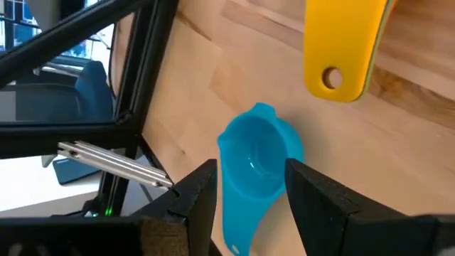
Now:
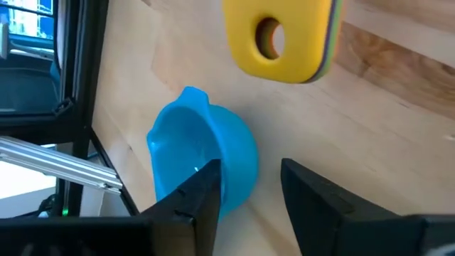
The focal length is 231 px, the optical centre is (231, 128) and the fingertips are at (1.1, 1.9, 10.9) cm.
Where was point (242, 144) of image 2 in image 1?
[297, 142]
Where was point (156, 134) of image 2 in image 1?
[227, 135]
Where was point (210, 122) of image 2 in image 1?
[277, 128]
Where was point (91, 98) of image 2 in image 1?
[144, 111]
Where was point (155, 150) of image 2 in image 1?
[225, 148]
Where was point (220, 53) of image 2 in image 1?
[271, 79]
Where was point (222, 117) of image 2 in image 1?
[284, 123]
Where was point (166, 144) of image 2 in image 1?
[235, 143]
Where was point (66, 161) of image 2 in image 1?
[126, 162]
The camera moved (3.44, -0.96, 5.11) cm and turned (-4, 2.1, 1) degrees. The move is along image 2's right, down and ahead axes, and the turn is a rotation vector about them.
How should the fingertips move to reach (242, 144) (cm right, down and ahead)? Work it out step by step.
In image 1: (297, 142)
Lens distortion: small
Without the rotation = (297, 142) rotated by (4, -2.1, -1) degrees = (288, 125)
Parallax in x = 288 - 242 = 46 px
Pixels from centre = 288 - 231 = 57 px
Depth = (focal length * move right - pixels from centre * move ahead) / parallax = (231 * 3.44 - 57 * 5.11) / 46 = (794.64 - 291.27) / 46 = 503.37 / 46 = 10.9 cm
Right of the camera = (x - centre x) * depth / focal length = (242 - 231) * 10.9 / 231 = 0.5 cm
Down from the camera = (y - centre y) * depth / focal length = (144 - 128) * 10.9 / 231 = 0.8 cm
Offset = (right, down, depth) - fingertips = (0.5, 0.8, 10.9) - (1.1, 1.9, 10.9) = (-0.6, -1.1, 0.0) cm
Between the fingers? maybe
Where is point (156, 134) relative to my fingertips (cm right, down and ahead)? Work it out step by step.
In image 1: (227, 135)
Lens distortion: small
Without the rotation = (227, 135) rotated by (4, -2.1, -1) degrees = (218, 119)
Parallax in x = 218 - 156 = 62 px
Pixels from centre = 218 - 231 = -13 px
Depth = (focal length * move right - pixels from centre * move ahead) / parallax = (231 * 3.44 - (-13) * 5.11) / 62 = (794.64 - (-66.43)) / 62 = 861.07 / 62 = 13.9 cm
Right of the camera = (x - centre x) * depth / focal length = (156 - 231) * 13.9 / 231 = -4.5 cm
Down from the camera = (y - centre y) * depth / focal length = (134 - 128) * 13.9 / 231 = 0.4 cm
Offset = (right, down, depth) - fingertips = (-4.5, 0.4, 13.9) - (1.1, 1.9, 10.9) = (-5.6, -1.5, 3.0) cm
Between the fingers? no
